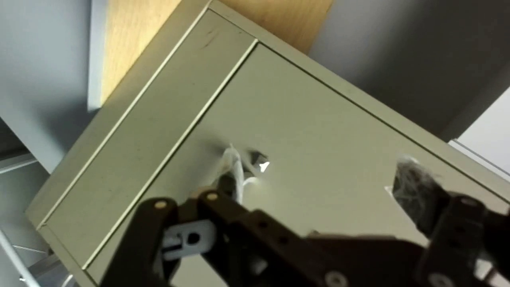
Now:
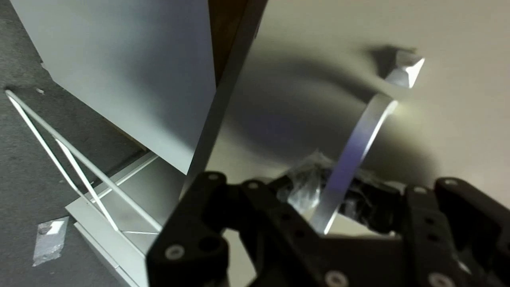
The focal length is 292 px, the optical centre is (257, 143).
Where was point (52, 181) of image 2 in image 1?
out of view
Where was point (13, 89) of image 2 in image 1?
out of view
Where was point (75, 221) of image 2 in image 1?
out of view
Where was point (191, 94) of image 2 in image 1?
[78, 103]
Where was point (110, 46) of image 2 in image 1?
[6, 29]
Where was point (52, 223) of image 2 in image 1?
out of view
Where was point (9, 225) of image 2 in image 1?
out of view
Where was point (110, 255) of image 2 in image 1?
out of view
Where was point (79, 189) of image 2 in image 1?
out of view
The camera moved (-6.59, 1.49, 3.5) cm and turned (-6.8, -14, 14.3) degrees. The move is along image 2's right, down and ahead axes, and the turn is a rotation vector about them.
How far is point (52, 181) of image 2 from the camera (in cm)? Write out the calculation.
Same point in image 1: out of view, so can't triangulate
Estimated depth ≈ 94.5 cm
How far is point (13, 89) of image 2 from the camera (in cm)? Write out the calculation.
Same point in image 1: out of view, so can't triangulate
Estimated depth ≈ 77.7 cm
